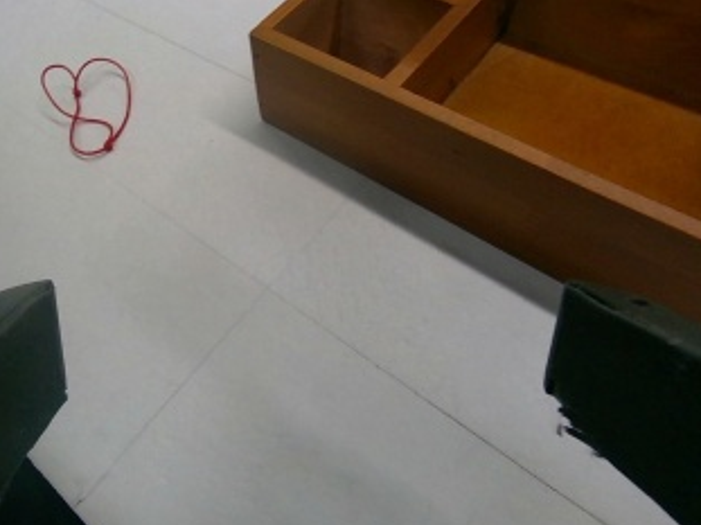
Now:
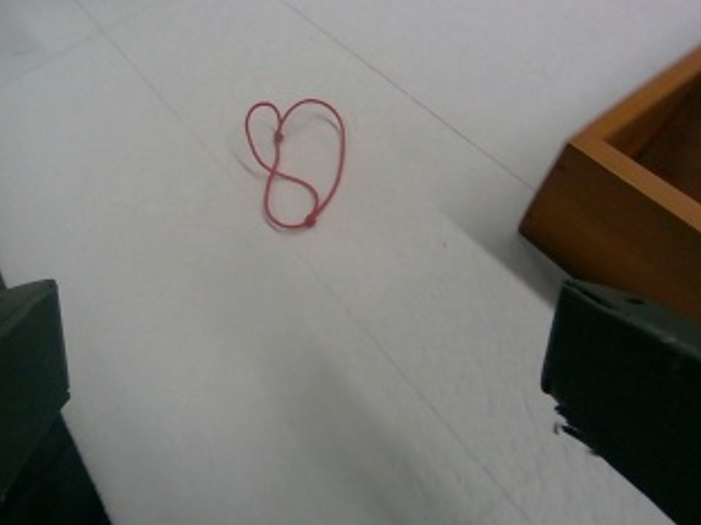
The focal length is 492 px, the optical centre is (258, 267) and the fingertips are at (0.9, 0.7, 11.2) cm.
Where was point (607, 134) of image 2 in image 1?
[275, 24]
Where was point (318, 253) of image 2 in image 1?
[118, 167]
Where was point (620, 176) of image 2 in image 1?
[293, 53]
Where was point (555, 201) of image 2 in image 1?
[267, 86]
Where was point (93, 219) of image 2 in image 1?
out of view
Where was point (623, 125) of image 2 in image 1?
[284, 16]
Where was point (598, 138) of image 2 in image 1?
[269, 28]
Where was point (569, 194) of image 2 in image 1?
[271, 77]
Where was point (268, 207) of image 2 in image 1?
[73, 144]
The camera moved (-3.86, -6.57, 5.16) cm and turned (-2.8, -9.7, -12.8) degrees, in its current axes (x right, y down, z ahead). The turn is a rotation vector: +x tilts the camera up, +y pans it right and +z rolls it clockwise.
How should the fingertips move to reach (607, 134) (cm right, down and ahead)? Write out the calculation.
Same point in image 1: (275, 24)
Lens distortion: small
Corrected for the turn = (275, 24) rotated by (2.8, 9.7, 12.8) degrees = (421, 6)
Disparity in x = 421 − 607 = -186 px
Pixels from centre = 421 − 258 = 163 px
Depth = (focal length × move right − pixels from centre × move ahead) ÷ disparity = (492 × (-3.86) − 163 × 5.16) ÷ (-186) = (-1899.12 − 841.08) ÷ (-186) = -2740.2 ÷ (-186) = 14.7 cm
Right of the camera ≈ 10.6 cm
Down from the camera ≈ -4.0 cm
Offset = (right, down, depth) − fingertips = (10.6, -4.0, 14.7) − (0.9, 0.7, 11.2) = (9.7, -4.7, 3.5) cm
Would closing now pinch that exact spot? no
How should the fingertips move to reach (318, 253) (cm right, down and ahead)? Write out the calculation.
Same point in image 1: (118, 167)
Lens distortion: small
Corrected for the turn = (118, 167) rotated by (2.8, 9.7, 12.8) degrees = (230, 126)
Disparity in y = 126 − 253 = -127 px
Pixels from centre = 126 − 267 = -141 px
Depth = (focal length × move down − pixels from centre × move ahead) ÷ disparity = (492 × (-6.57) − (-141) × 5.16) ÷ (-127) = (-3232.44 − (-727.56)) ÷ (-127) = -2504.88 ÷ (-127) = 19.7 cm
Right of the camera = (x − centre x) × depth ÷ focal length = (318 − 258) × 19.7 ÷ 492 = 2.4 cm
Down from the camera = (y − centre y) × depth ÷ focal length = (253 − 267) × 19.7 ÷ 492 = -0.6 cm
Offset = (right, down, depth) − fingertips = (2.4, -0.6, 19.7) − (0.9, 0.7, 11.2) = (1.5, -1.3, 8.5) cm
Would closing now pinch that exact spot? no
